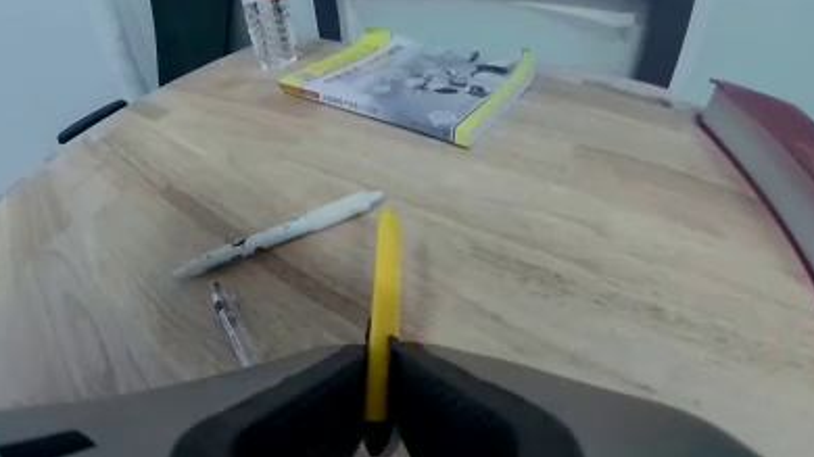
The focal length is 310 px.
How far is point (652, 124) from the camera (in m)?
0.28
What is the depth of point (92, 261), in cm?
19.0
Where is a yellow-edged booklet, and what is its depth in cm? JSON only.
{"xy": [412, 84], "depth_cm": 33.3}
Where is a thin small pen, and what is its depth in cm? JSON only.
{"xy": [230, 324], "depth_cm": 15.3}
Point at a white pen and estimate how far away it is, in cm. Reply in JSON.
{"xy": [282, 232], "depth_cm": 19.3}
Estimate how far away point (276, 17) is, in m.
0.43
